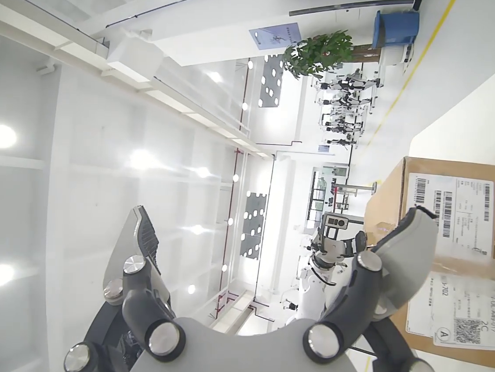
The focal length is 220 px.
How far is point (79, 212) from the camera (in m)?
3.150
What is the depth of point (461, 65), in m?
1.508
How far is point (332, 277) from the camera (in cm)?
57.9
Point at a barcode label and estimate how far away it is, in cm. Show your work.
Pixel: (446, 227)
Endpoints: (446, 237), (448, 191)
Size in pixels = sqrt((448 - 446)**2 + (237 - 191)**2) = 46 px
Actual size ~ 5.6 cm
Depth = focal length * actual size / size in pixels = 220 * 5.6 / 46 = 26.8 cm
